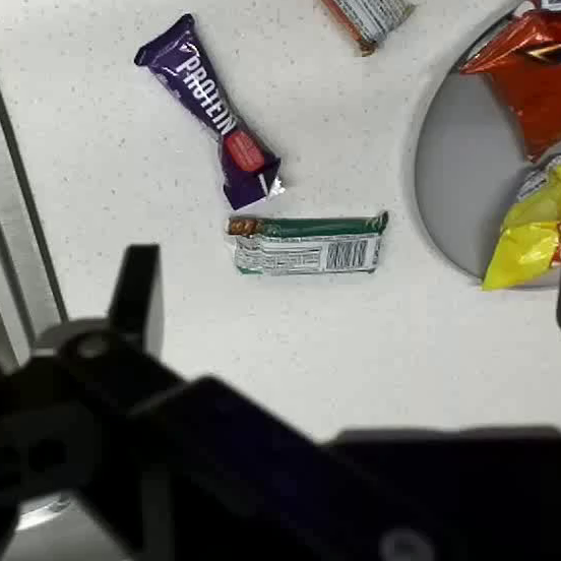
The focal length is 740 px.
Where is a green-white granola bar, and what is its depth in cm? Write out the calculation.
Location: (313, 246)
Endpoints: (234, 247), (381, 242)
Apparent size = √((381 - 234)² + (247 - 242)²) = 147 px
Physical size ≈ 11.6 cm
Depth = focal length × physical size / apparent size = 740 × 11.6 / 147 = 58.4 cm
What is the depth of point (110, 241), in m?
0.57
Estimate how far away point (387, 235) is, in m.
0.61
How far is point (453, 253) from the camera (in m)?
0.61
